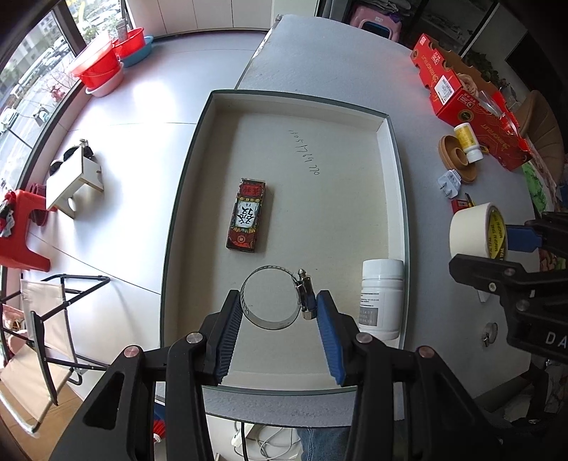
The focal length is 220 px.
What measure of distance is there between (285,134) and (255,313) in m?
0.19

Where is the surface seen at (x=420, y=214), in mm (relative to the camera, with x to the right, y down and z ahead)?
(166, -32, 216)

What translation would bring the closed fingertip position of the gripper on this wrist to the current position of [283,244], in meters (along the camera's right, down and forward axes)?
(0.004, -0.032, 0.062)

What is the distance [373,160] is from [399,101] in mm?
159

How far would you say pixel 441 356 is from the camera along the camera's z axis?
0.606ft

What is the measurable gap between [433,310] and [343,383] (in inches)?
8.12

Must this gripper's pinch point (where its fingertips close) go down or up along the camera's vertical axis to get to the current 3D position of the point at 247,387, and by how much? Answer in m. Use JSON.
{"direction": "down", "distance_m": 0.081}

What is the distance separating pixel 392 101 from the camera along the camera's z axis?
252 mm

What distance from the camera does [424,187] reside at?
224mm

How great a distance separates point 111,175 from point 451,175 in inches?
44.90

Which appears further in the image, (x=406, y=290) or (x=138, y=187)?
(x=138, y=187)

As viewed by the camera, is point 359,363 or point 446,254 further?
point 446,254

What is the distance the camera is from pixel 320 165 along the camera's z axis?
210 mm

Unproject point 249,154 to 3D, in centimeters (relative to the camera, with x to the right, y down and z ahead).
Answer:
(-3.0, -8.9, 20.8)

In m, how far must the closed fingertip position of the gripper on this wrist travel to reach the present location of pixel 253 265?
0.06

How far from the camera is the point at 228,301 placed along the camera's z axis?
100mm

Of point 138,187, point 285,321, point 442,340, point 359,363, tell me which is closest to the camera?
point 359,363

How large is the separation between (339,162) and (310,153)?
32 millimetres

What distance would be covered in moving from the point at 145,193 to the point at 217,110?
698 millimetres

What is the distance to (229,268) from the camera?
186 millimetres

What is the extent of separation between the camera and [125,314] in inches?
25.47

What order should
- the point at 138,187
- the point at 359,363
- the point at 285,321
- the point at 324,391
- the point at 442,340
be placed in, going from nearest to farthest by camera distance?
the point at 359,363 → the point at 285,321 → the point at 324,391 → the point at 442,340 → the point at 138,187

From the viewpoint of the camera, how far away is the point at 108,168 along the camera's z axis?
74.8cm

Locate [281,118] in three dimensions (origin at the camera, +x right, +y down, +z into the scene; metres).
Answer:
(0.003, -0.139, 0.219)

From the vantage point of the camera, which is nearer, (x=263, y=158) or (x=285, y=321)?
(x=285, y=321)

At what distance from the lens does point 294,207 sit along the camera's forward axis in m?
0.20

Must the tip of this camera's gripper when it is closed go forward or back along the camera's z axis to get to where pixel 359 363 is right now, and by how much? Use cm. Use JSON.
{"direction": "back", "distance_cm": 6.4}
